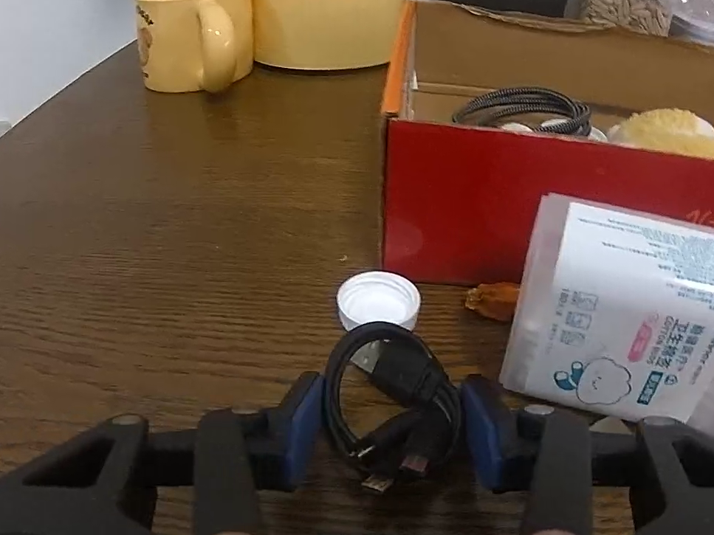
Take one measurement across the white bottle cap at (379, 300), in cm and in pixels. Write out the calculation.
Real span ≈ 3.2 cm
Opposite edges: (335, 301), (421, 300)
Span in the image = √((421 − 335)² + (301 − 300)²) = 86 px
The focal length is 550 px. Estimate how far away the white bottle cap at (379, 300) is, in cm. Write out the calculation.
Depth = focal length × real span / span in the image = 550 × 3.2 / 86 = 20.5 cm
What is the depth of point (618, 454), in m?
0.093
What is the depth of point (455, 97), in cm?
40.0
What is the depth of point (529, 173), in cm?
18.7
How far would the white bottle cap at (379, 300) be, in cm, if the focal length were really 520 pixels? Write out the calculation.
Depth = focal length × real span / span in the image = 520 × 3.2 / 86 = 19.3 cm
